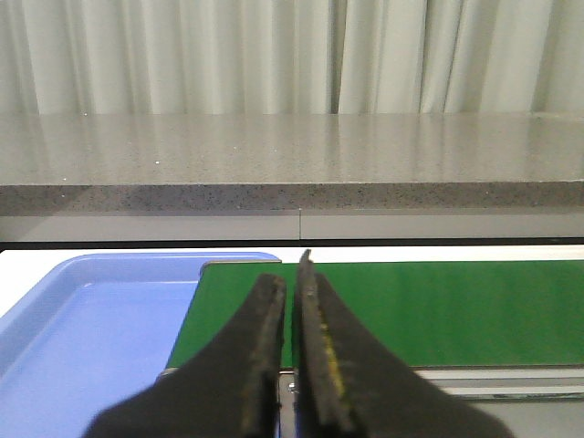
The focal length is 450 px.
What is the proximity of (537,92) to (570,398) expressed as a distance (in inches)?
39.70

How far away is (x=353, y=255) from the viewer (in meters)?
0.604

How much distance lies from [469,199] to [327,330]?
22.47 inches

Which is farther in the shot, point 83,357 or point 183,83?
point 183,83

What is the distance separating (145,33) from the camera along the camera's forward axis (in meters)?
1.073

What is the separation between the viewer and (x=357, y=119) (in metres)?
1.069

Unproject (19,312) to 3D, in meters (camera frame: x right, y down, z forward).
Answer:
(-0.258, 0.108, 0.427)

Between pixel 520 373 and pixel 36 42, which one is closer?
pixel 520 373

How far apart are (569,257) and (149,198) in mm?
558

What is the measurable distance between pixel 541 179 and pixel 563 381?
36.4cm

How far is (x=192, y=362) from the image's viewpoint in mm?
74

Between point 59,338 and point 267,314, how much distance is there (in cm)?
42.6

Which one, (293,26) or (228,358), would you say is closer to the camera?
(228,358)

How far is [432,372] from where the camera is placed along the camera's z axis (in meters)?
0.302

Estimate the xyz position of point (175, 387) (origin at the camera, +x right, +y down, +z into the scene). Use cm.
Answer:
(-1.7, 2.8, 6.6)

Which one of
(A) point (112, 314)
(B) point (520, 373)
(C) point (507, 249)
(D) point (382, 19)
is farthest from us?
(D) point (382, 19)

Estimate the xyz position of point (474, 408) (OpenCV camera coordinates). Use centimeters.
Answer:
(2.6, 2.9, 6.3)

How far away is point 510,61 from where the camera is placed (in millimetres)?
1105

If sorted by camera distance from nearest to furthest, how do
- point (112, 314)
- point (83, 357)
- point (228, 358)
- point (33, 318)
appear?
point (228, 358) < point (83, 357) < point (33, 318) < point (112, 314)

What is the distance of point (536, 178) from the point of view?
604 millimetres

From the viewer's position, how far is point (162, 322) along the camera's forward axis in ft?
1.518

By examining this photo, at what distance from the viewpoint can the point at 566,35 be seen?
1083mm

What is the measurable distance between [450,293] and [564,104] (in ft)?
3.256
